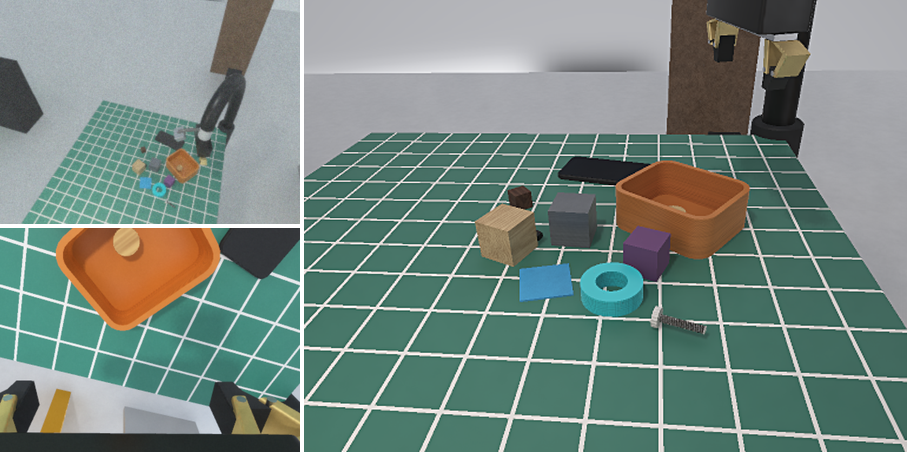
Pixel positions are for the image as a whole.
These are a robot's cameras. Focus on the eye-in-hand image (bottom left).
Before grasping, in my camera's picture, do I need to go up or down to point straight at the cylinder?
up
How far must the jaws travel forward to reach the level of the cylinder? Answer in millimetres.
157
